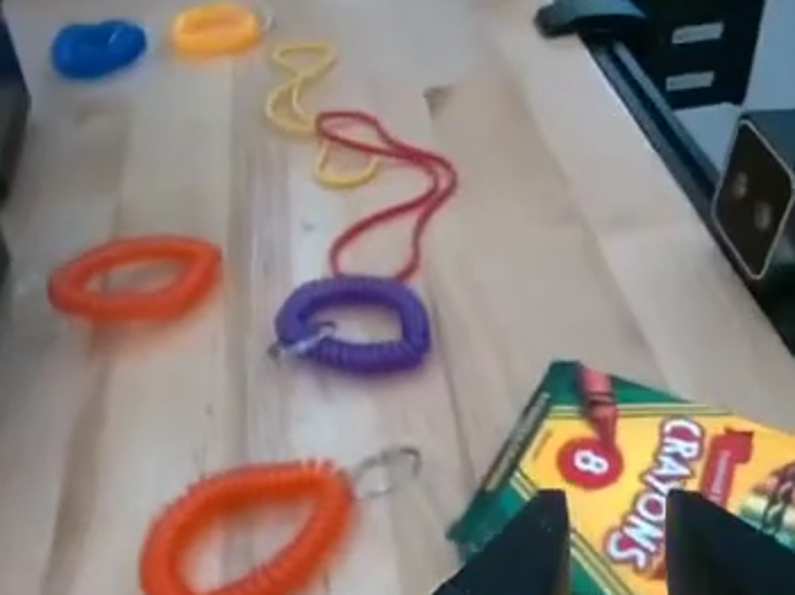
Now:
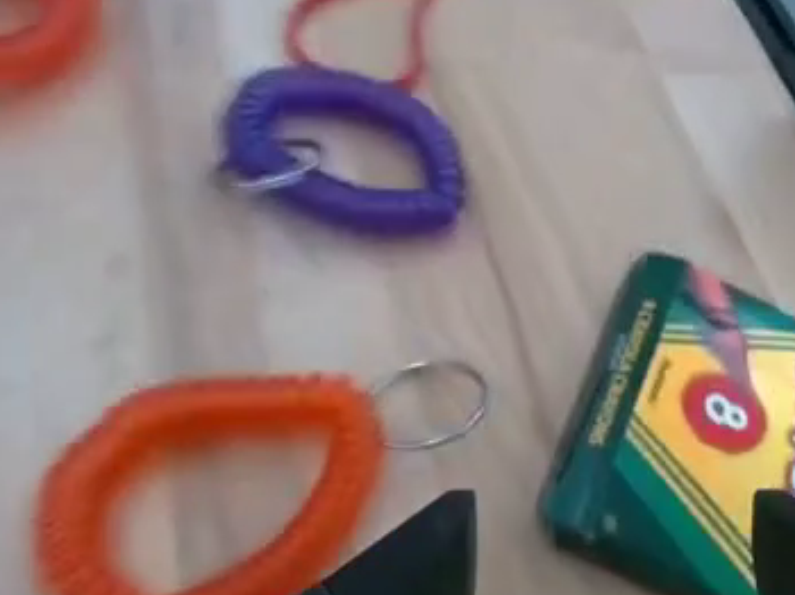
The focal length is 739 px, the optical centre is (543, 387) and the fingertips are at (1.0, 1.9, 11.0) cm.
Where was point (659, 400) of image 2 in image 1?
[539, 458]
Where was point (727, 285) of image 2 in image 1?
[612, 376]
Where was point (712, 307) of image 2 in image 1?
[592, 392]
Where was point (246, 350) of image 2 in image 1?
[280, 451]
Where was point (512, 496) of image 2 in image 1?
[436, 526]
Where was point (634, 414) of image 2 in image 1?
[519, 468]
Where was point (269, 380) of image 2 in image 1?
[283, 466]
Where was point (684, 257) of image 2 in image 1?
[577, 361]
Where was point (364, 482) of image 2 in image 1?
[338, 521]
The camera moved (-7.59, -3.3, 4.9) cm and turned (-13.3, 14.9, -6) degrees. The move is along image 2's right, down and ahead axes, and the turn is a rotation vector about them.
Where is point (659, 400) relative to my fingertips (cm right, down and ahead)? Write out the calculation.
Match in image 1: (539, 458)
Lens distortion: small
With the camera's turn undone = (539, 458) rotated by (13.3, -14.9, 6) degrees = (342, 273)
Shift in x = 342 - 659 = -317 px
Pixels from centre = 342 - 543 = -201 px
Depth = (focal length * move right - pixels from centre * move ahead) / shift = (739 * (-7.59) - (-201) * 4.9) / (-317) = (-5609.01 - (-984.9)) / (-317) = -4624.11 / (-317) = 14.6 cm
Right of the camera = (x - centre x) * depth / focal length = (659 - 543) * 14.6 / 739 = 2.3 cm
Down from the camera = (y - centre y) * depth / focal length = (400 - 387) * 14.6 / 739 = 0.3 cm
From the fingertips = (right, down, depth) - fingertips = (2.3, 0.3, 14.6) - (1.0, 1.9, 11.0) = (1.3, -1.6, 3.6) cm
Between the fingers? no
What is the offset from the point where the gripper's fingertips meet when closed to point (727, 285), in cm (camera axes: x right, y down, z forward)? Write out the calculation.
Match in image 1: (612, 376)
Lens distortion: small
With the camera's turn undone = (612, 376) rotated by (13.3, -14.9, 6) degrees = (427, 196)
Shift in x = 427 - 727 = -300 px
Pixels from centre = 427 - 543 = -116 px
Depth = (focal length * move right - pixels from centre * move ahead) / shift = (739 * (-7.59) - (-116) * 4.9) / (-300) = (-5609.01 - (-568.4)) / (-300) = -5040.61 / (-300) = 16.8 cm
Right of the camera = (x - centre x) * depth / focal length = (727 - 543) * 16.8 / 739 = 4.2 cm
Down from the camera = (y - centre y) * depth / focal length = (285 - 387) * 16.8 / 739 = -2.3 cm
From the fingertips = (right, down, depth) - fingertips = (4.2, -2.3, 16.8) - (1.0, 1.9, 11.0) = (3.2, -4.2, 5.8) cm
Between the fingers? no
